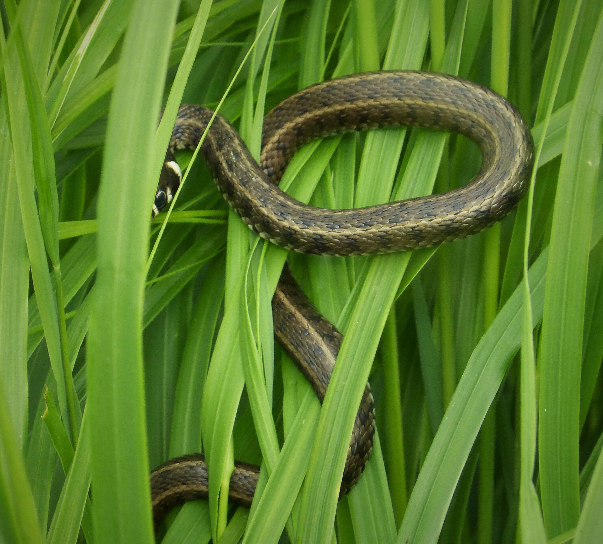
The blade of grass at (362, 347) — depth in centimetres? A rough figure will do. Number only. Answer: 25
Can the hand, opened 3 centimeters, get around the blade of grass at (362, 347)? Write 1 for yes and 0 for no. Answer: 1
